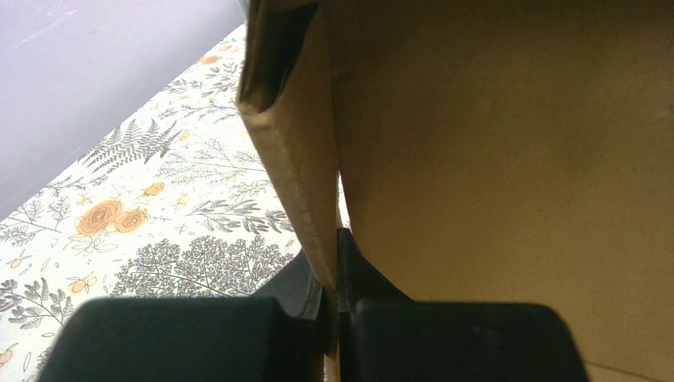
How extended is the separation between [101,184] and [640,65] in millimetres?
436

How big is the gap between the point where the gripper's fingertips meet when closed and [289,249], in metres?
0.117

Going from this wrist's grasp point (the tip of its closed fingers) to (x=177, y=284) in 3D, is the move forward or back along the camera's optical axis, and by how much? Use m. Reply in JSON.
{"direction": "forward", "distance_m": 0.109}

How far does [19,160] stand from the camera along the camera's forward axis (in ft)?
1.305

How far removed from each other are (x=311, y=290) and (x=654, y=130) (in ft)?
0.393

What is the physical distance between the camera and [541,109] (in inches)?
4.53

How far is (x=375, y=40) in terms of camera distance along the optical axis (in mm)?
112

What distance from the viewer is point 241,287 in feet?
0.802

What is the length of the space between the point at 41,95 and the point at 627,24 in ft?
1.777

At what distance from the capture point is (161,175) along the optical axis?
1.157ft

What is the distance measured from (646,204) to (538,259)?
43 millimetres

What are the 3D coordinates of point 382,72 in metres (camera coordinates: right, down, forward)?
(0.015, -0.042, 0.117)

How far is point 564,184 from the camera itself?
127mm

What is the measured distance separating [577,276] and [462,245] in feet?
0.164

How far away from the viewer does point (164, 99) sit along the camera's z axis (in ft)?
1.531

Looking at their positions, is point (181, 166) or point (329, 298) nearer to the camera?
point (329, 298)

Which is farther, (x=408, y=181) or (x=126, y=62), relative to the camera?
(x=126, y=62)

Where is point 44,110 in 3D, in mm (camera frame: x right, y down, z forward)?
(-357, -102, 409)

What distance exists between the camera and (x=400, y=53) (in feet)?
0.373

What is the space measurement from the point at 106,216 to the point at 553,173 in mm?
366

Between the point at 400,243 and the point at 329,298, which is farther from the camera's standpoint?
the point at 400,243

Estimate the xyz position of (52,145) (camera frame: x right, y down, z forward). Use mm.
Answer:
(-359, -62, 423)

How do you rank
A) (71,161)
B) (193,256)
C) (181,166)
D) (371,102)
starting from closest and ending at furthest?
(371,102), (193,256), (181,166), (71,161)

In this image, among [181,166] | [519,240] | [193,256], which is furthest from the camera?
[181,166]

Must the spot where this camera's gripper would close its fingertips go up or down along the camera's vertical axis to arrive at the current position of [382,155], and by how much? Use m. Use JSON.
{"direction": "up", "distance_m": 0.034}

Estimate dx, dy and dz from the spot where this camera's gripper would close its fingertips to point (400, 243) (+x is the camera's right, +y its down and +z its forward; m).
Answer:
(0.031, 0.004, 0.010)

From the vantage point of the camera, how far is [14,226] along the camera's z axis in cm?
34.7
